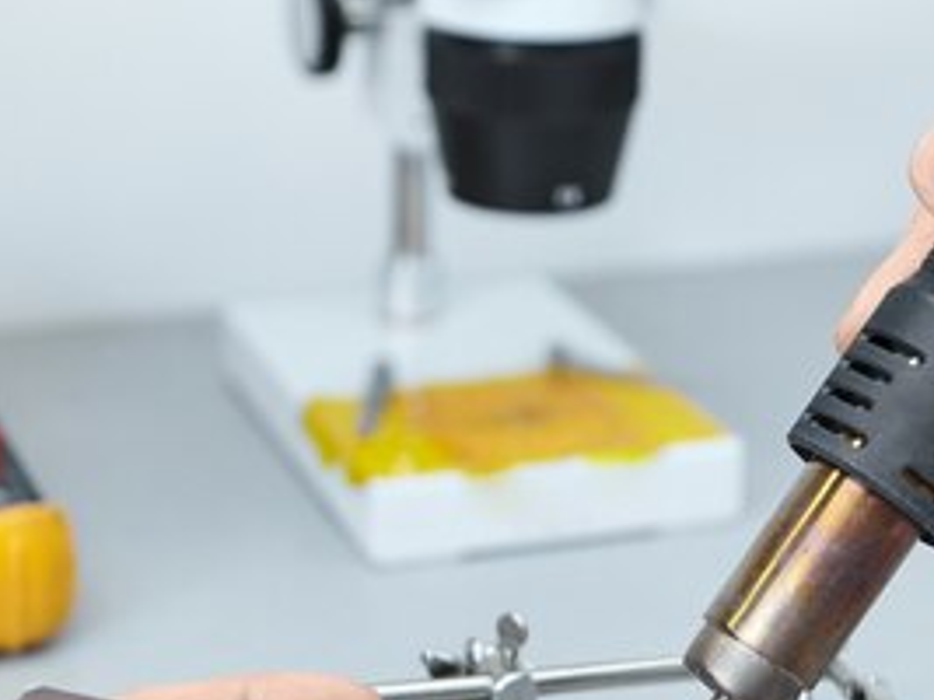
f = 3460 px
### What's the depth of the metal nozzle tube in this frame?
(a) 66 centimetres
(b) 99 centimetres
(a)

### What's the range from the camera to the white microscope base near <467, 351>?
(a) 102 centimetres
(b) 183 centimetres
(a)

